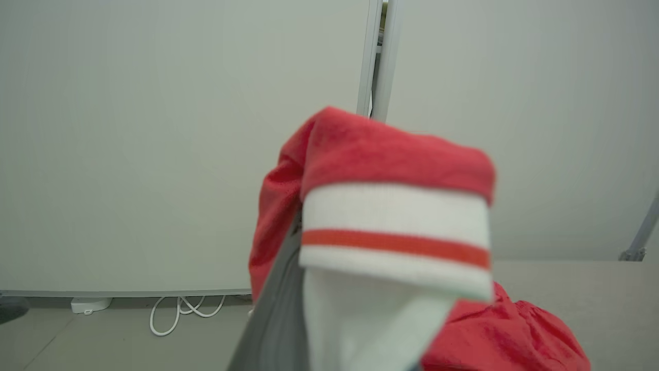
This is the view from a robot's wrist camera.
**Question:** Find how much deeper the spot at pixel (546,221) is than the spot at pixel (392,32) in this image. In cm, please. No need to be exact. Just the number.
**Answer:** 23

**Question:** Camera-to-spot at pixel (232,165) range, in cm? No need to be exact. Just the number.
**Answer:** 61

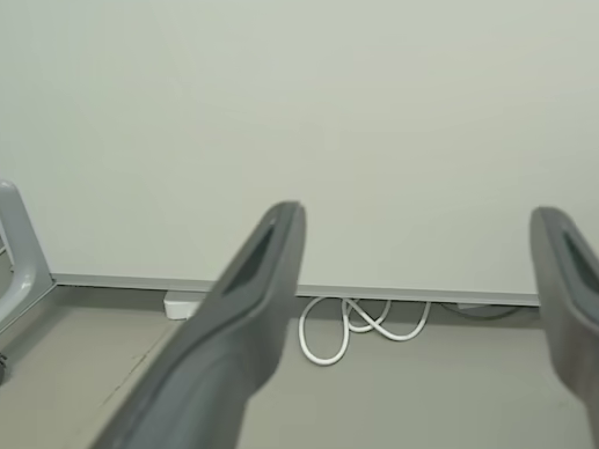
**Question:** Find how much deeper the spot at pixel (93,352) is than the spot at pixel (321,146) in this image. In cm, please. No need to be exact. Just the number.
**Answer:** 20

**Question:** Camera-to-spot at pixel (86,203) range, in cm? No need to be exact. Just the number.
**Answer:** 91

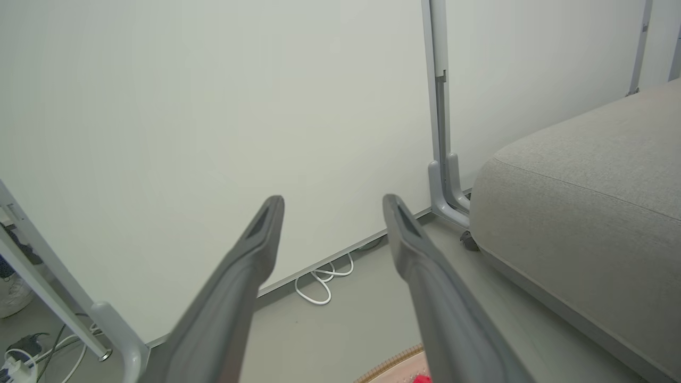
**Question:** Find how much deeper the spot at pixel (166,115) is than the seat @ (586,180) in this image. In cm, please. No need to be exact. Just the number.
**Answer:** 11

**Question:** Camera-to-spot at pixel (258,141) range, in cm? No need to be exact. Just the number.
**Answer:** 60

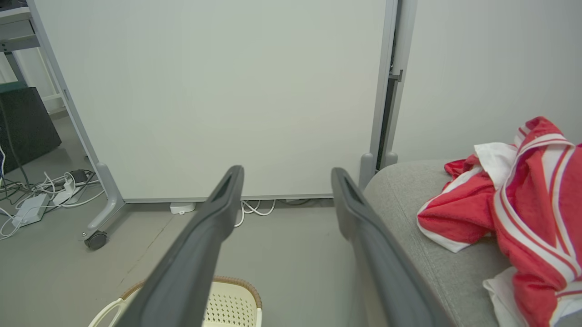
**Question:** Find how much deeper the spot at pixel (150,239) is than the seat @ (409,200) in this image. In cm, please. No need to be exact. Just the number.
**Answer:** 42

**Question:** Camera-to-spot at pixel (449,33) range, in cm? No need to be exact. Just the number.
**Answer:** 57

